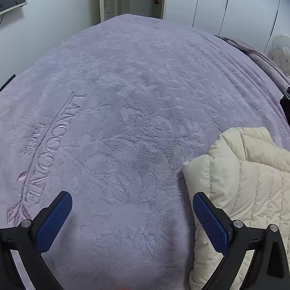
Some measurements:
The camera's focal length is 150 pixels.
Input: Camera-to-purple embroidered bed cover at [106, 95] range?
Output: 22.7 cm, roughly.
Input: Report the point-to-point distance between the purple embroidered bed cover at [106, 95] and the surface at [91, 148].
Output: They're about 10.3 cm apart.
Input: closer one? the surface at [123, 77] / the surface at [91, 148]
Output: The surface at [91, 148] is closer to the camera.
Input: Camera-to-surface at [143, 165] range?
Output: Roughly 16.6 cm.
Input: what is distance of the surface at [173, 271] to the camera
Output: It's about 10.5 cm away.
Input: depth from camera for the surface at [237, 74]
Output: Roughly 38.2 cm from the viewpoint.
